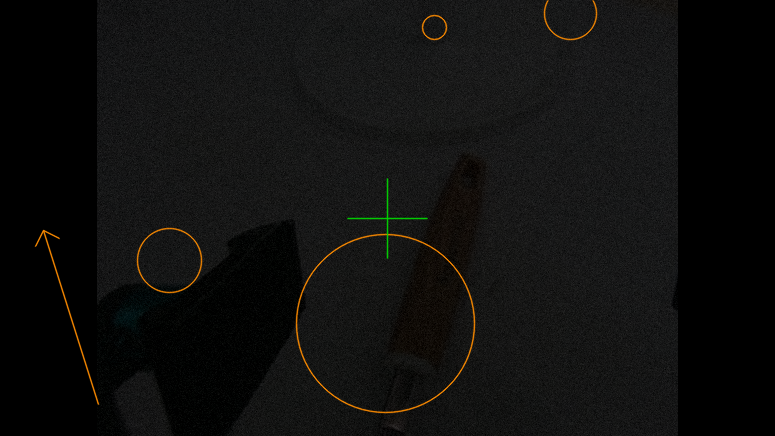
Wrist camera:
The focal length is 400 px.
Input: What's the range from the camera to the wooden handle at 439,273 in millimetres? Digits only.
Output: 165
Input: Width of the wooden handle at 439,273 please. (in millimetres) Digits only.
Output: 22
